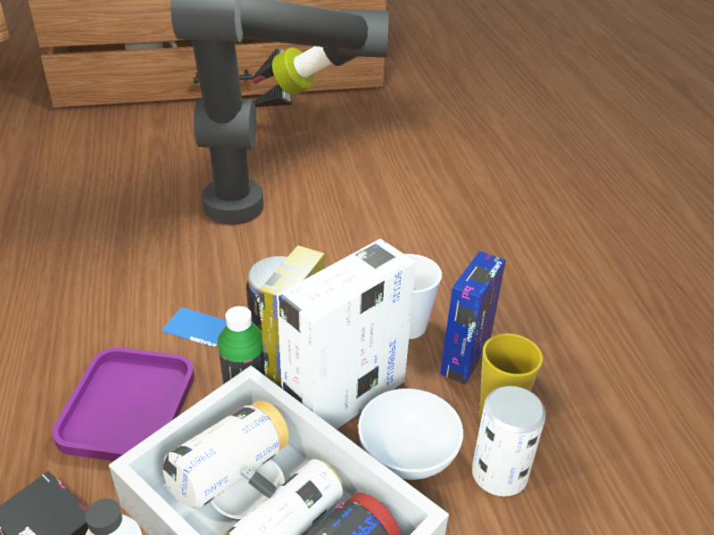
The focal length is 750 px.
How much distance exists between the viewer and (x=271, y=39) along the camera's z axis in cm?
113.3

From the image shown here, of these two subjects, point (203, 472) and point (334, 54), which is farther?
point (334, 54)

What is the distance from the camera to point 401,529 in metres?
0.811

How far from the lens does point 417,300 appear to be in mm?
1002

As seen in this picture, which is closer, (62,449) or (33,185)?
(62,449)

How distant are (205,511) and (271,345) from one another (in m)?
0.201

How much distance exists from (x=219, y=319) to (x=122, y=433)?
8.96 inches

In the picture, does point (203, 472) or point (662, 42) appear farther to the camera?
point (662, 42)

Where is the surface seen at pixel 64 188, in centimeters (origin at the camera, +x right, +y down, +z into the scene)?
(-52.3, -14.1, 133.8)

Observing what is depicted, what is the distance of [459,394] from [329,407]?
18.9 centimetres

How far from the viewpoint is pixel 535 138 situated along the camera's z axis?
1528 millimetres

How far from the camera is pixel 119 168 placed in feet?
4.581

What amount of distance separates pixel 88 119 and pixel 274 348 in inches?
34.72

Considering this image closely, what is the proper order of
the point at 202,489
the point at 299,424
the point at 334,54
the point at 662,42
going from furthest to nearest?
the point at 662,42 → the point at 334,54 → the point at 299,424 → the point at 202,489

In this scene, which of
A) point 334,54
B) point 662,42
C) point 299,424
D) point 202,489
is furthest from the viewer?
point 662,42

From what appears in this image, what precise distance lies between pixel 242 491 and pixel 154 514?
11.9 cm

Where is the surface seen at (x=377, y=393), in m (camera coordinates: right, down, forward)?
(0.026, 0.162, 0.959)

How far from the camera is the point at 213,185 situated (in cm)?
126.5

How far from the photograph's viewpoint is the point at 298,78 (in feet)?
4.559

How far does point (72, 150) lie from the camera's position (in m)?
1.442

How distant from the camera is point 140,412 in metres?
0.941

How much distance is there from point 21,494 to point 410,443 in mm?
443

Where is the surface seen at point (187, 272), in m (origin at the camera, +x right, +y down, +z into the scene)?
(-0.263, 0.008, 1.164)
